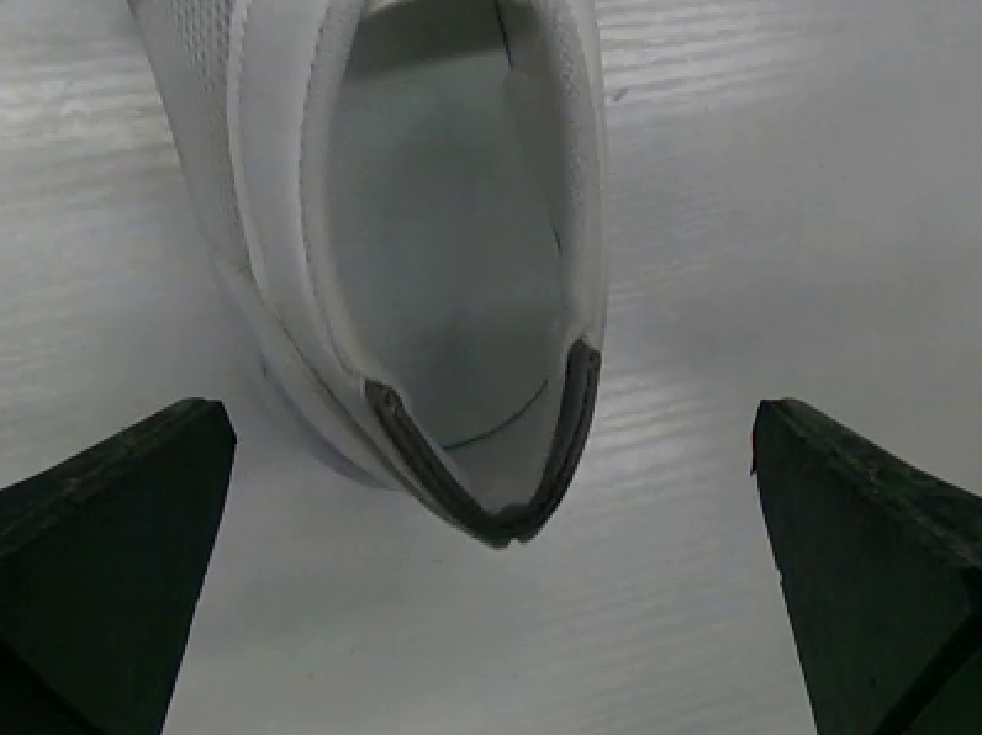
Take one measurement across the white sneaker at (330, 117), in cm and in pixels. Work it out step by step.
Physical size ≈ 7.1 cm
Edge pixels: (175, 136), (599, 85)
Apparent size = √((599 - 175)² + (136 - 85)²) = 427 px
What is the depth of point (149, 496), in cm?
12.0
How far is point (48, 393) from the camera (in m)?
0.20
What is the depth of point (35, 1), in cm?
18.7
